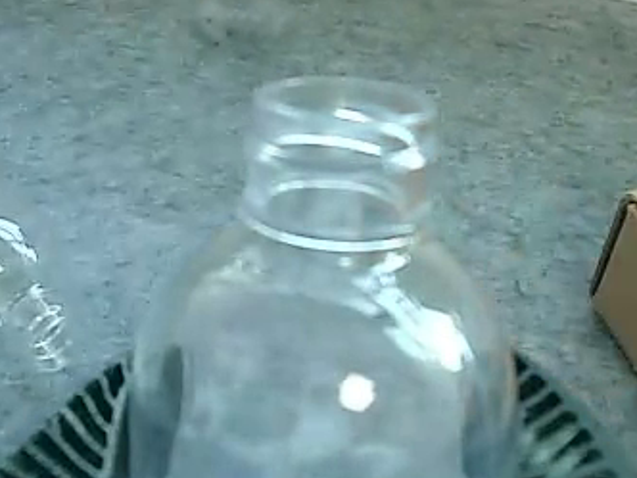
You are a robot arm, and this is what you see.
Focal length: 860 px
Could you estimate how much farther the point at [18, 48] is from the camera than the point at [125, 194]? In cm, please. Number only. 7.1
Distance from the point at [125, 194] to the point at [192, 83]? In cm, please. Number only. 7.6
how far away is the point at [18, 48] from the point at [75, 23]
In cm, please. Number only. 3.1
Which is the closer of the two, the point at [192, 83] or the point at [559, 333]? point at [559, 333]
